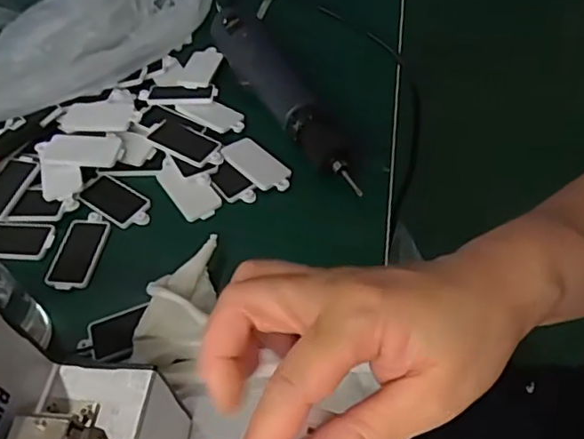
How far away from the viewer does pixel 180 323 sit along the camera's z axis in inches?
14.71

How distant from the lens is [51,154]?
0.499 metres

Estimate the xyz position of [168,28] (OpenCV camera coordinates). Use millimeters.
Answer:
(-124, -192, 600)

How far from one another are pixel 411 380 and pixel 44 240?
0.349 metres

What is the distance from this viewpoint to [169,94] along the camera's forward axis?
54.5 centimetres

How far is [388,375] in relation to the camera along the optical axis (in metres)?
0.220

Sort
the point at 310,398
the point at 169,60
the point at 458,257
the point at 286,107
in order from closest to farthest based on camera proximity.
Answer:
the point at 310,398 < the point at 458,257 < the point at 286,107 < the point at 169,60

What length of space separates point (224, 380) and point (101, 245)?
267 millimetres

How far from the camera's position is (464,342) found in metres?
0.216

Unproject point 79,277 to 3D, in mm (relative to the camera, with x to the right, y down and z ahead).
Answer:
(-158, 44, 438)

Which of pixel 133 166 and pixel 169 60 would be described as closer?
pixel 133 166

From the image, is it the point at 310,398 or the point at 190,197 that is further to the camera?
the point at 190,197

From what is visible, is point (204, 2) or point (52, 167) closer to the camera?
point (52, 167)

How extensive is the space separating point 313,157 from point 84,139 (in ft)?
0.654

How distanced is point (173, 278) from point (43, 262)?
0.121m

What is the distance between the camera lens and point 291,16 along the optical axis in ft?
1.948

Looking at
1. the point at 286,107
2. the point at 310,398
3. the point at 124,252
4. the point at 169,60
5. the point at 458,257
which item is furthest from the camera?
the point at 169,60

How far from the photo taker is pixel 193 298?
399 millimetres

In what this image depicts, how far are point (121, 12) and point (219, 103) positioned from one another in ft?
0.502

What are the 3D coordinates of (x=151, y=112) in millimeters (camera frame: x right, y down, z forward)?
(-125, -96, 530)

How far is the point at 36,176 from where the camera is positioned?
0.493 metres

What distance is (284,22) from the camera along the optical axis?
1.947ft

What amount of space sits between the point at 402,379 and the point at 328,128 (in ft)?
0.943
